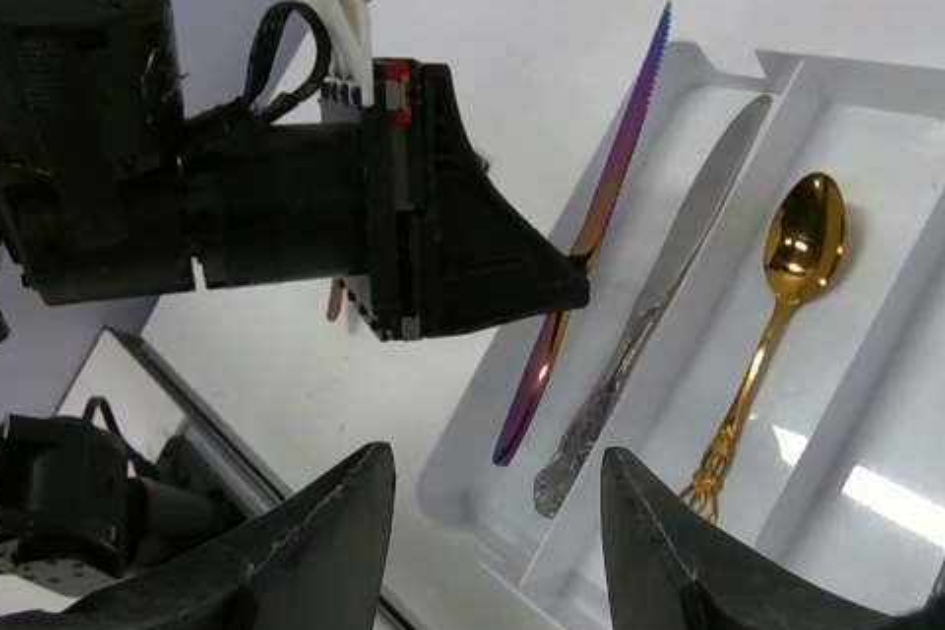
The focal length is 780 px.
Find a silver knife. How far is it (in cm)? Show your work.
Position in the image: (705, 199)
Edges: (539, 510), (761, 95)
Size in pixels = sqrt((761 - 539)^2 + (510 - 95)^2) = 471 px
True size: about 22.9 cm
Depth = focal length * true size / size in pixels = 780 * 22.9 / 471 = 37.9 cm
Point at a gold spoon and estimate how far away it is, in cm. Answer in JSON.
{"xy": [810, 223], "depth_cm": 31.8}
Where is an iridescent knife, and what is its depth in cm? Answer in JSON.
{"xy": [587, 249], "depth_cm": 34.0}
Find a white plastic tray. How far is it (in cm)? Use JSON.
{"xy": [892, 377], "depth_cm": 29.9}
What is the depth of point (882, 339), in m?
0.296
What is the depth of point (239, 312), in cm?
59.8
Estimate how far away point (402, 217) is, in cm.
27.3
